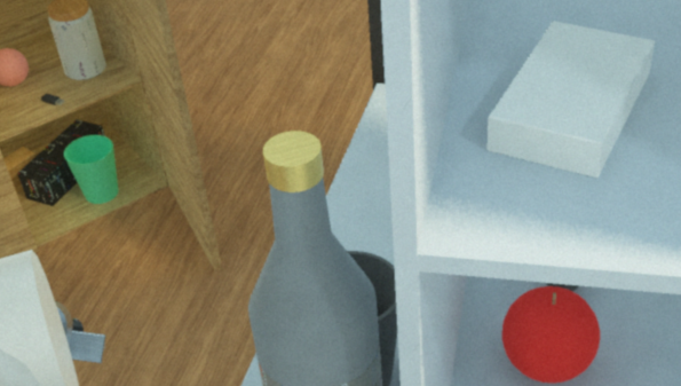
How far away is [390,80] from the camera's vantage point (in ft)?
1.336

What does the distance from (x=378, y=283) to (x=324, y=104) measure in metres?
1.390

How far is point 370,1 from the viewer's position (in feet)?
3.429

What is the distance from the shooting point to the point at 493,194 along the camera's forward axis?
1.636 feet

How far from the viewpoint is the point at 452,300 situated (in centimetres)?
70.3

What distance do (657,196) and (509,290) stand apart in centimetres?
33.9

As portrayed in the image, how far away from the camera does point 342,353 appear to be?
22.16 inches

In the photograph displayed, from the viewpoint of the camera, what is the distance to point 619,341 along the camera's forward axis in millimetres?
766

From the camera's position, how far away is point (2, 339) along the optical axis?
0.465 meters

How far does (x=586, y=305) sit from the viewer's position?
721mm

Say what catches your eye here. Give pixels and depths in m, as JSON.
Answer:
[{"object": "bottle", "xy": [316, 332], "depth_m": 0.552}, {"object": "box", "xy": [571, 99], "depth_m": 0.518}]

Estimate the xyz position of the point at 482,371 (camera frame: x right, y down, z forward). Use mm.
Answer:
(110, 138, 754)

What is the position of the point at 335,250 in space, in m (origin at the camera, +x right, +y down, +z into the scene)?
(-0.003, 0.032, 0.550)

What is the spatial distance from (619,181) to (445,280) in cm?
16.6
